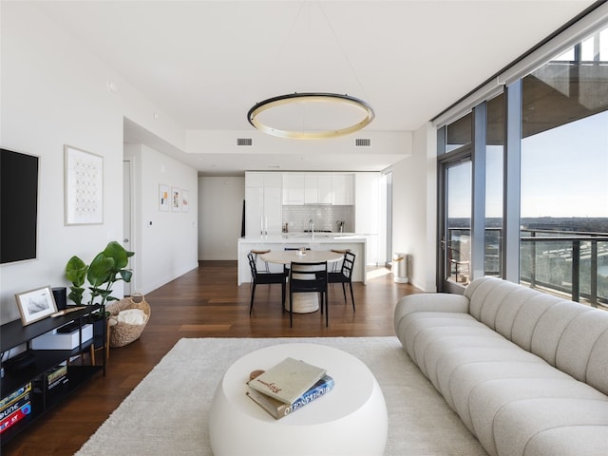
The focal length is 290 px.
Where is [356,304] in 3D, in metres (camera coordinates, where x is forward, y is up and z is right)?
(4.27, -1.12, 0.77)

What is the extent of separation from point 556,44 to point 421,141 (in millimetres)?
2632

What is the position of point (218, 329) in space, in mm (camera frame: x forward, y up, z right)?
(3363, -1169, -982)

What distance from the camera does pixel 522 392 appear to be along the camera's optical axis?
4.57 ft

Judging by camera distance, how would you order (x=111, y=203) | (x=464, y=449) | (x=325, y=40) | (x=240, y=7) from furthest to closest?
(x=111, y=203) > (x=325, y=40) > (x=240, y=7) > (x=464, y=449)

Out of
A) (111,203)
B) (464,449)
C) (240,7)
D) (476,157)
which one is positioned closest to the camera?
(464,449)

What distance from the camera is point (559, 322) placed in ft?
5.82

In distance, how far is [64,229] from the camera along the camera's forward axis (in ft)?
8.34

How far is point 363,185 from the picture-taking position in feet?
24.8

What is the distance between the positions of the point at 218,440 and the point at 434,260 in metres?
4.58

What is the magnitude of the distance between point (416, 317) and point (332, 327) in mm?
1184

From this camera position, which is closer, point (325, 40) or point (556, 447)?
point (556, 447)

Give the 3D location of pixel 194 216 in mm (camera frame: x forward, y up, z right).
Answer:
(7129, 291, -2687)

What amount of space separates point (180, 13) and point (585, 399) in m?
3.57

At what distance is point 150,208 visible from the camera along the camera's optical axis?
500 centimetres

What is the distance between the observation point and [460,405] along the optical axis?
5.32 feet

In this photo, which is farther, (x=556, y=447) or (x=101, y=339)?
(x=101, y=339)

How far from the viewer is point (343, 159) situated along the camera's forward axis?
614cm

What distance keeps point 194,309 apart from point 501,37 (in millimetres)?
4640

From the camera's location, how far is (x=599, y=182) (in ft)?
8.07

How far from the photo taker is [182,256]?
6473 mm

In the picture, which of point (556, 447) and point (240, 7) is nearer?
point (556, 447)

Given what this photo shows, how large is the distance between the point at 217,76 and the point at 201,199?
5.39 m
